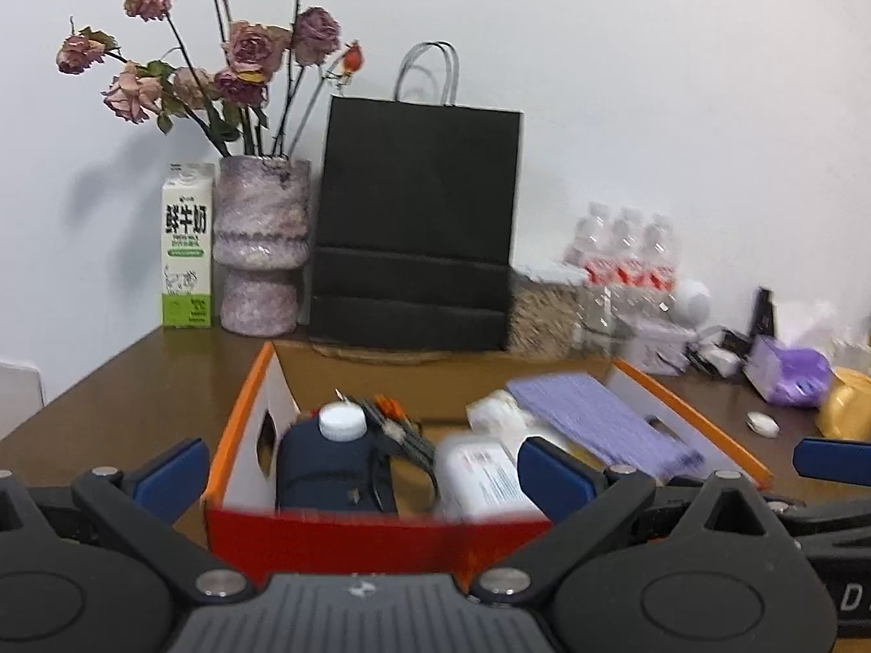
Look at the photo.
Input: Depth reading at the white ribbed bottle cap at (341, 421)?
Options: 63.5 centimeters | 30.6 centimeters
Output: 30.6 centimeters
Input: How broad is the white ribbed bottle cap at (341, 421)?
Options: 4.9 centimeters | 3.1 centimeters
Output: 3.1 centimeters
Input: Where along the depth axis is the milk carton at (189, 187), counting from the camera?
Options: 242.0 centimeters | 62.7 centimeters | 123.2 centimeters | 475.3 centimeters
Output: 62.7 centimeters
